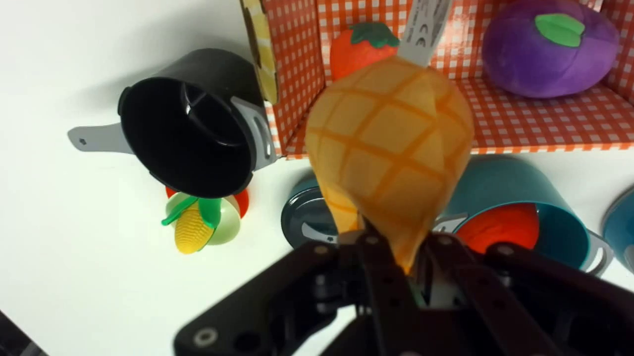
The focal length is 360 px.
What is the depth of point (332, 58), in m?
0.303
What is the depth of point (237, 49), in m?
0.332
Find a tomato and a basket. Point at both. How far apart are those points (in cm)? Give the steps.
Tomato: pixel (356, 57), depth ≈ 27.5 cm
Basket: pixel (550, 125), depth ≈ 25.2 cm
Difference in the image plane ≈ 14.3 cm
Depth difference = 27.5 - 25.2 = 2.3 cm
Total distance = √(difference in the image plane² + depth difference²) = √(14.3² + 2.3²) = 14.5 cm
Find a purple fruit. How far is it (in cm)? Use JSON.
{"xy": [550, 49], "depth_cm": 23.8}
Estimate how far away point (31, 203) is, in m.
0.483
